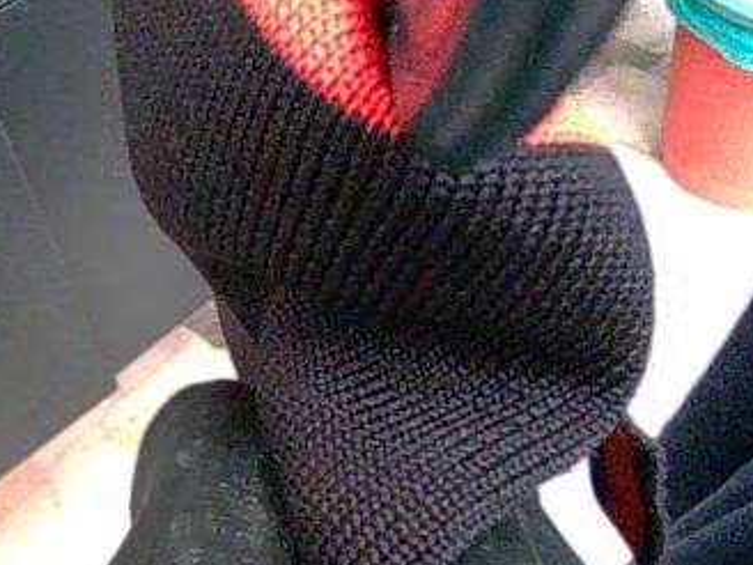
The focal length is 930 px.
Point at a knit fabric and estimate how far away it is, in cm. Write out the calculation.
Position in the image: (439, 334)
Opposite edges: (252, 384), (651, 288)
Size in pixels = √((651 − 252)² + (384 − 288)²) = 410 px
Physical size ≈ 3.0 cm
Depth = focal length × physical size ÷ size in pixels = 930 × 3.0 ÷ 410 = 6.8 cm
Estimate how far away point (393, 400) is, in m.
0.065
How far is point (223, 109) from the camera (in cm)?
6.4
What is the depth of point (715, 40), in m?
0.871
